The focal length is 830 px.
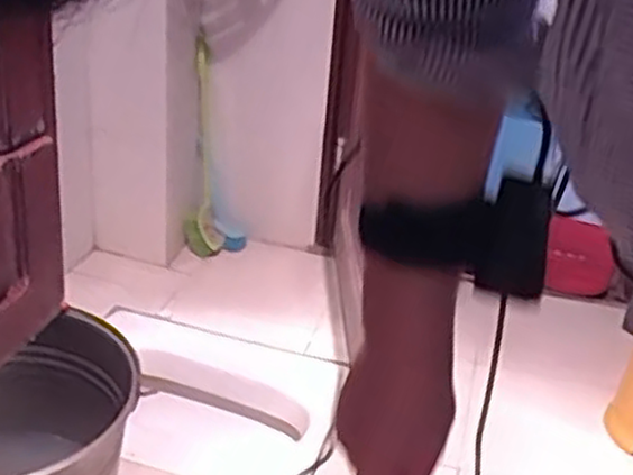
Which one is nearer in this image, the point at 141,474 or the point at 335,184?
the point at 141,474

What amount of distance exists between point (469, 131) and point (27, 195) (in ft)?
1.235

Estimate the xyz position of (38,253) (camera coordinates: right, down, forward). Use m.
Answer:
(-0.238, 0.014, 0.694)

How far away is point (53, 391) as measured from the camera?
1.047 m

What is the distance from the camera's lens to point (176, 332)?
161.6cm

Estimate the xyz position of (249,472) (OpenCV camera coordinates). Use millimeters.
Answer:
(-114, 398, 1403)

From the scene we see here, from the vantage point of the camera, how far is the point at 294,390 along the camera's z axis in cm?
151.8

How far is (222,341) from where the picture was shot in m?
1.609

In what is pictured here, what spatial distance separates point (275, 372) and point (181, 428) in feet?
0.699

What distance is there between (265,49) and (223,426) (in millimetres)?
782

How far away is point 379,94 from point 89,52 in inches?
51.53

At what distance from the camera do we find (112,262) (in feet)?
5.727

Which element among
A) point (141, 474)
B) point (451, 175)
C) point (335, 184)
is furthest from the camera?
point (335, 184)

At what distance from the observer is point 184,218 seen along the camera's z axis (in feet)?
6.020

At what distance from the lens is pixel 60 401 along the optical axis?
104.4 cm

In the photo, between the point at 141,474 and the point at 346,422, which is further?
the point at 141,474

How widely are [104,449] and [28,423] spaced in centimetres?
17.5

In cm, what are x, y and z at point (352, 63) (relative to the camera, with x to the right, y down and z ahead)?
(7.7, -37.5, 179.8)

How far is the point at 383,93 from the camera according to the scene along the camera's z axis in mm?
462

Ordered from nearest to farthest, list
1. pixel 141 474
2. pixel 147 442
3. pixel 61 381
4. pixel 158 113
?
pixel 61 381, pixel 141 474, pixel 147 442, pixel 158 113

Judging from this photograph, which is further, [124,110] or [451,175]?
[124,110]

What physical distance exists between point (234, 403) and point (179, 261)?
42.9 cm

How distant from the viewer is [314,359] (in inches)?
62.62
